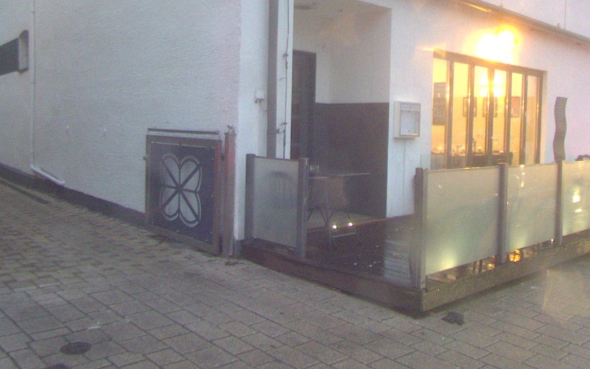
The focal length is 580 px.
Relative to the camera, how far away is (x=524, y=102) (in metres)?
11.4

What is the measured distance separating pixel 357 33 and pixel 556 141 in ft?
19.7

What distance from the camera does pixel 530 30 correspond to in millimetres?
10882

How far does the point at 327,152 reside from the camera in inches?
342

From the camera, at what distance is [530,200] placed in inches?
241

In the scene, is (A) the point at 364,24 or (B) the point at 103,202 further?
(B) the point at 103,202

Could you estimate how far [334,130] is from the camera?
28.2 ft

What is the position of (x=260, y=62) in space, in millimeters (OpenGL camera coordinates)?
(-373, 1257, -6135)

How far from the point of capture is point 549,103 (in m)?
11.8

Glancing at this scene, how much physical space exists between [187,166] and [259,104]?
1.34 metres

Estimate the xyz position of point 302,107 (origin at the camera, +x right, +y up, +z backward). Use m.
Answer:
(0.10, 1.06, -8.23)

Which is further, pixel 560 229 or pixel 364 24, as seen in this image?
pixel 364 24

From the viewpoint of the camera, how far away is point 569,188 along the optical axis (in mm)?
6801

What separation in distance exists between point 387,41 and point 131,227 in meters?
4.27

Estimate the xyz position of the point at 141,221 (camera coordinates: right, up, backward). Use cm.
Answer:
(-214, -49, -802)

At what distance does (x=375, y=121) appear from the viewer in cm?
811

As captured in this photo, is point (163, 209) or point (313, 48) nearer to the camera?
point (163, 209)

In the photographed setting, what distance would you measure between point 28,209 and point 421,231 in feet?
20.6

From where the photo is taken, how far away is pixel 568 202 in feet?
21.5

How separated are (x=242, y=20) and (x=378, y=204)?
3.37 meters

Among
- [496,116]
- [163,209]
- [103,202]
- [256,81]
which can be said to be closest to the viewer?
[256,81]

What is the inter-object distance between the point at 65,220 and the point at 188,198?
2.53 m

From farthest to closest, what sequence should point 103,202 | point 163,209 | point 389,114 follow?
point 103,202 → point 389,114 → point 163,209
